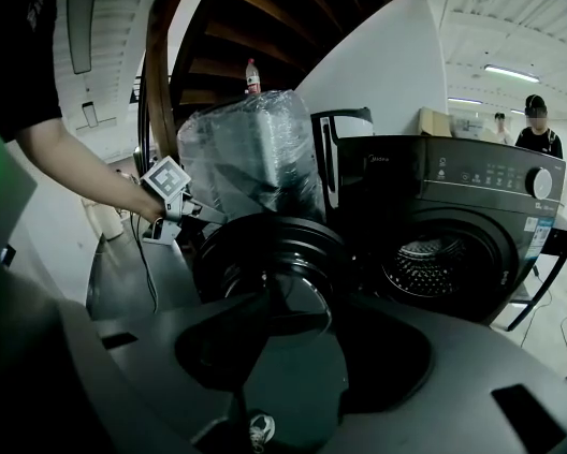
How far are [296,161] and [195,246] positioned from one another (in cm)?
115.1

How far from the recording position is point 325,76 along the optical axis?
4.012ft

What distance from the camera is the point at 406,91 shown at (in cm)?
91.7

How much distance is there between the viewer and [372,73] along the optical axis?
98.6cm

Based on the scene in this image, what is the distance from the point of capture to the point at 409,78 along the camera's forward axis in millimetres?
835

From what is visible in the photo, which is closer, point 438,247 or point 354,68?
point 438,247

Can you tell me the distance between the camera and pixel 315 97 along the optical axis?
1.402 metres

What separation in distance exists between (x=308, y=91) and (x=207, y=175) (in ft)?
5.074

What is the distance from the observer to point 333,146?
1.114 metres

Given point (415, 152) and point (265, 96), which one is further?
point (265, 96)

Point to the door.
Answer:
(277,259)

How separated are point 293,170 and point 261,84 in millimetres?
1219

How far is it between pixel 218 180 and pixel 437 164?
75.6 cm

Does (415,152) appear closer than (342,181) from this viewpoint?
Yes

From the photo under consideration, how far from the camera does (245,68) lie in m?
0.997

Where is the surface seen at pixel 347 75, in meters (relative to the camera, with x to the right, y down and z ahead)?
(0.588, -1.472, 1.113)

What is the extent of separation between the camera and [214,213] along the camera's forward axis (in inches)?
13.76

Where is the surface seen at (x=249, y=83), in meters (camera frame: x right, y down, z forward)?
(-0.183, -0.687, 0.612)
